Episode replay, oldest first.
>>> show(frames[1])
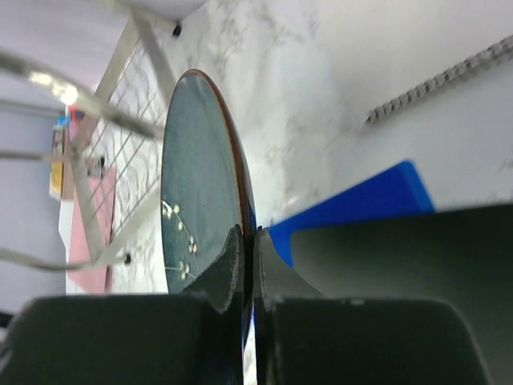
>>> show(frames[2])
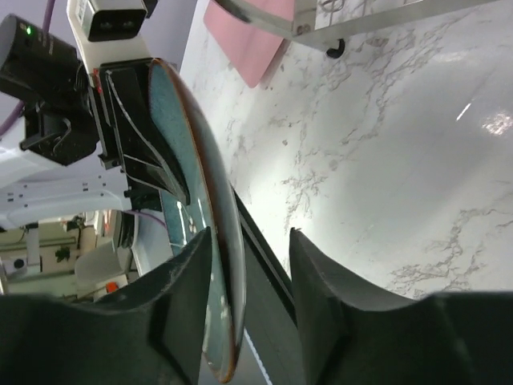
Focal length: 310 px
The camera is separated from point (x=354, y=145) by 341 mm.
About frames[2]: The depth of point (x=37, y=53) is 274 mm.
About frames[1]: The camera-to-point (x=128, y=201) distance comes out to 660 mm.
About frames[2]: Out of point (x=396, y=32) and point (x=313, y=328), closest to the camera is point (x=313, y=328).
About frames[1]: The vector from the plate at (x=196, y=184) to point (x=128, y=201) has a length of 487 mm.
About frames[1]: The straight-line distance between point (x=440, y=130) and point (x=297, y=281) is 248 mm.
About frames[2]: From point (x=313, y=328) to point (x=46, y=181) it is 559 mm.
